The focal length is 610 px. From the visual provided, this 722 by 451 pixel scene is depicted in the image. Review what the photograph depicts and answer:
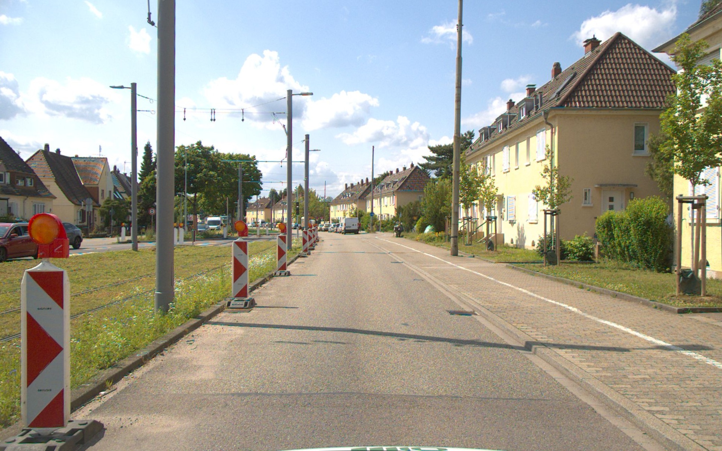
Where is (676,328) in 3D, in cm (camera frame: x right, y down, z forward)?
(428, 141, 839)

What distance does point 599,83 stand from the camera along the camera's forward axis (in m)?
28.3

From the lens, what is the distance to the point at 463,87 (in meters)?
27.4

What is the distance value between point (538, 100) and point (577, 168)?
9351mm

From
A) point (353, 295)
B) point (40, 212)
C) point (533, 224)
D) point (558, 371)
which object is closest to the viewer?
point (558, 371)

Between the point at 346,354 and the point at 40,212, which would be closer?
the point at 346,354

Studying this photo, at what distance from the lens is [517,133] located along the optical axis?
111 feet

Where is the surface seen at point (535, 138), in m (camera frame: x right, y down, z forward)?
(8.59, -4.06, 30.92)

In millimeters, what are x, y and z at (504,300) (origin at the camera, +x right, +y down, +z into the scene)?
(2639, 1431, 11670)

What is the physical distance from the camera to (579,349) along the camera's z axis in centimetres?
716

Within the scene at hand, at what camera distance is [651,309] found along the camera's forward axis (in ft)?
33.7

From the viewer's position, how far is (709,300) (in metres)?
10.4

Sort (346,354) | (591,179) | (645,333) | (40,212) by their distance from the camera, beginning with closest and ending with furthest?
(346,354) → (645,333) → (591,179) → (40,212)

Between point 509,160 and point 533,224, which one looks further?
point 509,160

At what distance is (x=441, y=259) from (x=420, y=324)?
15.6 meters

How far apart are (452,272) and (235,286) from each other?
704 cm

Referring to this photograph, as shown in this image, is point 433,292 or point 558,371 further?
point 433,292

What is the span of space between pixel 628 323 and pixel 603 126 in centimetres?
2076

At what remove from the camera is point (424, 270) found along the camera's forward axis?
61.7 feet

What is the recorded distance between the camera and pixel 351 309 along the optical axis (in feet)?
34.0

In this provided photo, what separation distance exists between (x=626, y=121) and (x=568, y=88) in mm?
3367

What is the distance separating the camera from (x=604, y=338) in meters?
7.84

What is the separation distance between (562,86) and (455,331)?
25.3 m
